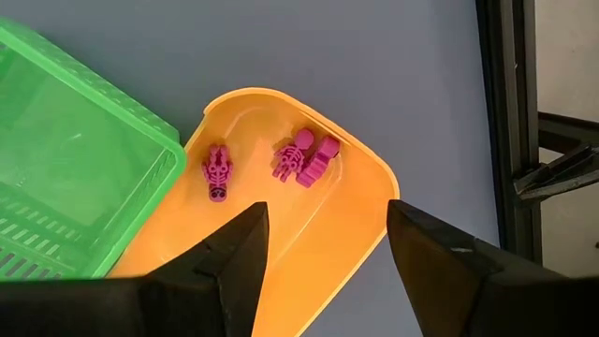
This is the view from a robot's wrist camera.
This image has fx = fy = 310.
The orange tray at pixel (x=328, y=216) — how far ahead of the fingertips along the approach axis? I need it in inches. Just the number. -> 3.0
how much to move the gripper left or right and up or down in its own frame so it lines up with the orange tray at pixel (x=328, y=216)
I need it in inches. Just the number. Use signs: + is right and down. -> [0.3, 1.7]
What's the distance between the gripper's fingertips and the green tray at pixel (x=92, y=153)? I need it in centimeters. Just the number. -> 15.1
